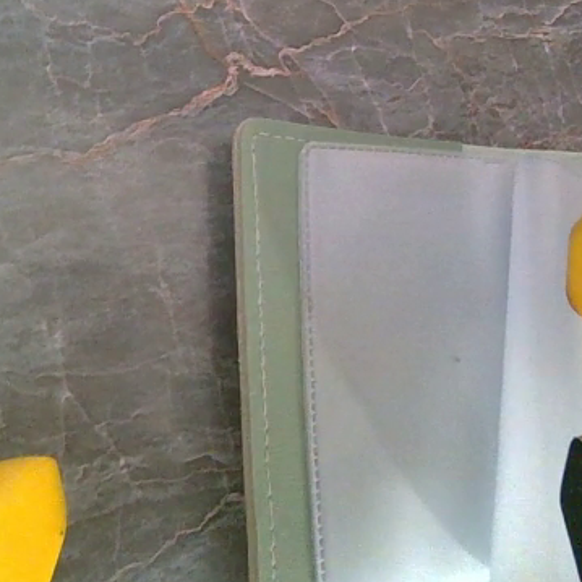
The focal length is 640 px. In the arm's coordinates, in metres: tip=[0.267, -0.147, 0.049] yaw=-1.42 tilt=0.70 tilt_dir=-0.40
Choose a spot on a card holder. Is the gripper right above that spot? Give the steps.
Card holder: at (396, 362)
Going straight down, the gripper lands at: (246, 435)
Gap right in the picture ≈ 0.032 m
Gap up in the picture ≈ 0.012 m
Picture right, in the arm's axes = (cos(yaw), sin(yaw)) = (cos(-1.42), sin(-1.42)) = (0.150, -0.989)
Picture up, in the arm's axes = (-sin(yaw), cos(yaw)) = (0.989, 0.150)
Move = gap right × picture right + gap up × picture up = 0.032 × (0.150, -0.989) + 0.012 × (0.989, 0.150) = (0.017, -0.030) m
New position = tip + move = (0.267, -0.147) + (0.017, -0.030) = (0.284, -0.177) m
Length of the move = √(0.017² + (-0.030)²) = 0.034 m
Lined up (within 0.02 m)? 0.034 ≥ 0.02, so no
